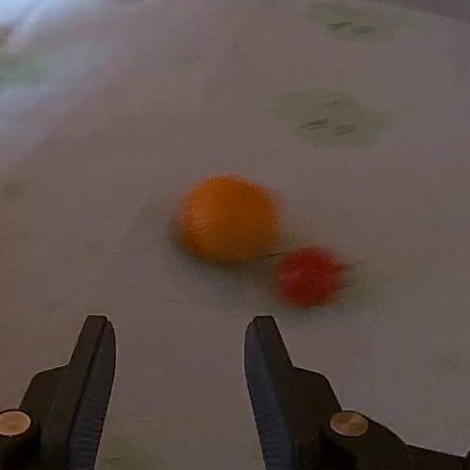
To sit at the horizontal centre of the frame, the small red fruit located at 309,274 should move left.
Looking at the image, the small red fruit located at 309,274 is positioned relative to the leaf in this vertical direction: down.
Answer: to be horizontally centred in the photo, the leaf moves left.
